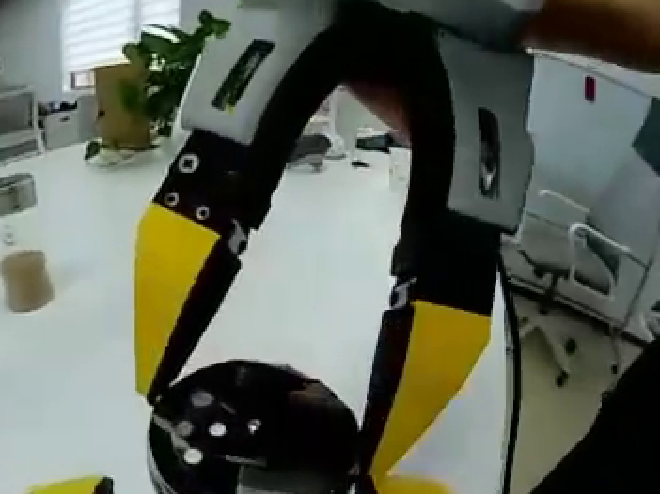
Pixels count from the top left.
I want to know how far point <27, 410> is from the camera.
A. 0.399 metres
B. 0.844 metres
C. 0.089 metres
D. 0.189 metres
D
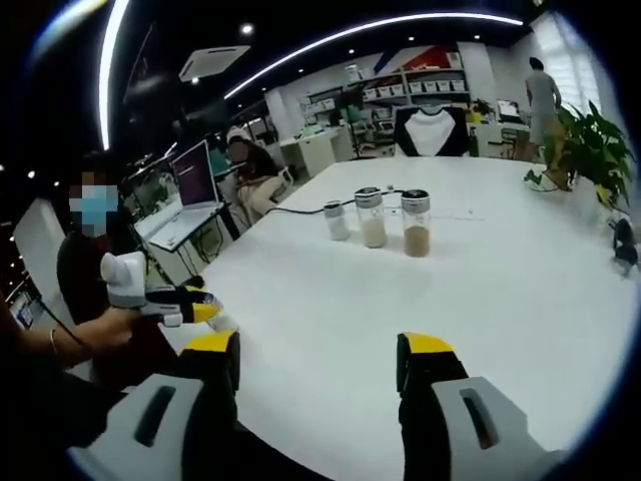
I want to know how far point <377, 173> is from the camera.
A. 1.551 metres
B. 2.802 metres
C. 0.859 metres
C
